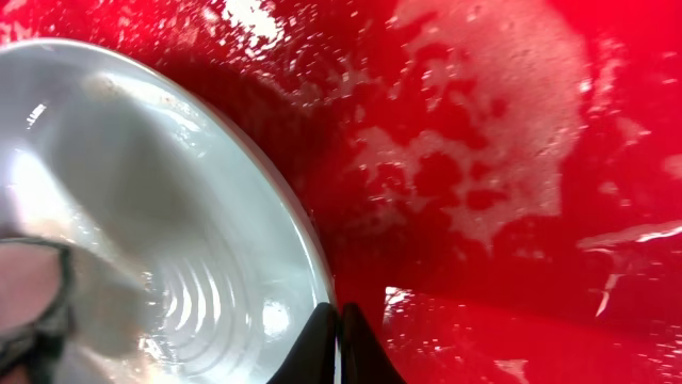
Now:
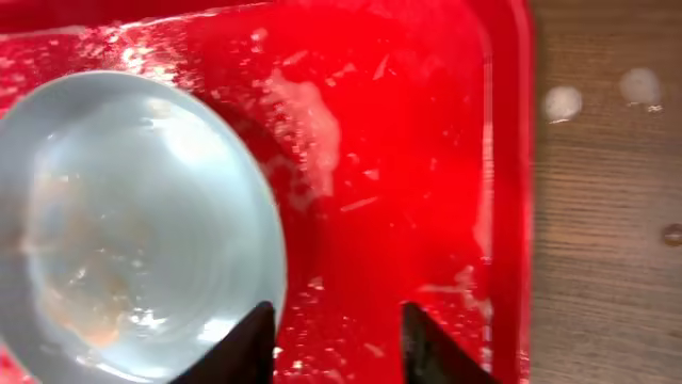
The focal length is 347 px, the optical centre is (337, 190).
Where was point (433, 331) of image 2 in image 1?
on the gripper
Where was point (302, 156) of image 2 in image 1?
[485, 132]
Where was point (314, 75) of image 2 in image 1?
out of view
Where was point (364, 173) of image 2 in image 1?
[660, 164]
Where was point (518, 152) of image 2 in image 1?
out of view
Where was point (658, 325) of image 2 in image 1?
out of view
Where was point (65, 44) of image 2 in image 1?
out of view
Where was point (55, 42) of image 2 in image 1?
out of view
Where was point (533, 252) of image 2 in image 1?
out of view
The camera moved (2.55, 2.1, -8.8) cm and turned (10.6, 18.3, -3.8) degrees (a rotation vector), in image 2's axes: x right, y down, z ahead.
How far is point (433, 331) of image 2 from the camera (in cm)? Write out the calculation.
Same point in image 1: it moves with the camera, so can't triangulate
Estimated depth ≈ 7.5 cm
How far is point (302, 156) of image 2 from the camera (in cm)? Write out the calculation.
Same point in image 1: (485, 132)
Lens distortion: small
Corrected for the turn = (485, 132) rotated by (-10.6, -18.3, 3.8) degrees = (366, 205)
Disparity in x = 366 − 302 = 64 px
Pixels from centre = 366 − 337 = 29 px
Depth = (focal length × move right − pixels from centre × move ahead) / disparity = (347 × 2.55 − 29 × (-8.8)) / 64 = (884.85 − (-255.2)) / 64 = 1140.05 / 64 = 17.8 cm
